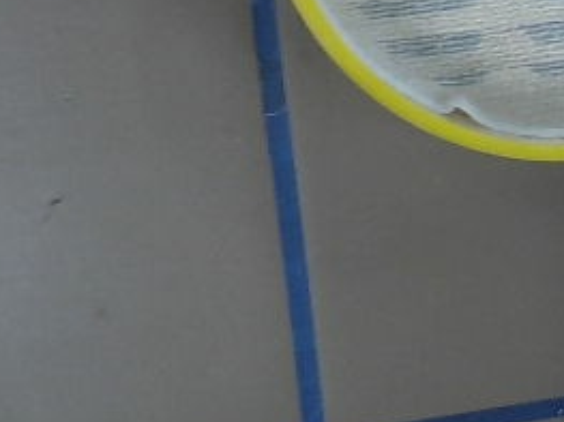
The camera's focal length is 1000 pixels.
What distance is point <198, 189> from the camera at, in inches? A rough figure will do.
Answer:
The camera is 16 inches from point <198, 189>.
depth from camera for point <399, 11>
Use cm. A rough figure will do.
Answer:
37 centimeters from the camera.
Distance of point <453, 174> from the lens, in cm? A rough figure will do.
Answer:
The camera is 42 centimeters from point <453, 174>.
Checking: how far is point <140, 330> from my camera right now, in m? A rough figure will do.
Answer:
The depth is 0.44 meters.
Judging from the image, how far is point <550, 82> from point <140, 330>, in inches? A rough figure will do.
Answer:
Approximately 8 inches.
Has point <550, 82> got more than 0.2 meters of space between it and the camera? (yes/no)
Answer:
yes
